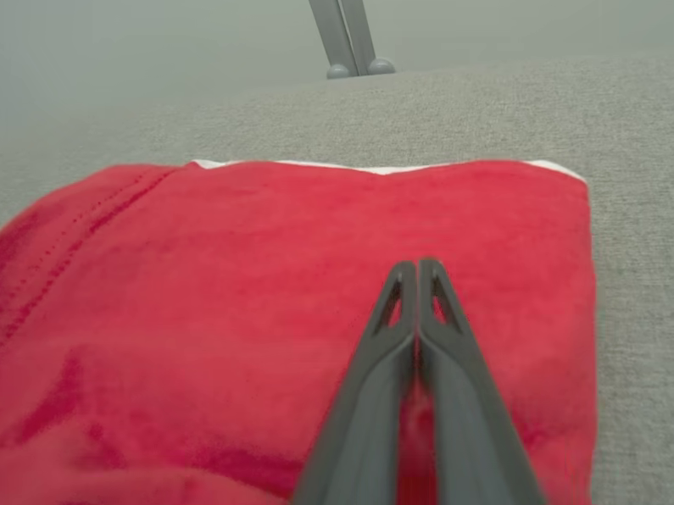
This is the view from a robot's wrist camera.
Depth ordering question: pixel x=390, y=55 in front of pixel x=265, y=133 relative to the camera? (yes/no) No.
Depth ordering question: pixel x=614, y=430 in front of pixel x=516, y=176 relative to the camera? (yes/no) Yes.
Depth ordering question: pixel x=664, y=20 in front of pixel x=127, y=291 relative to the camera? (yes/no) No.
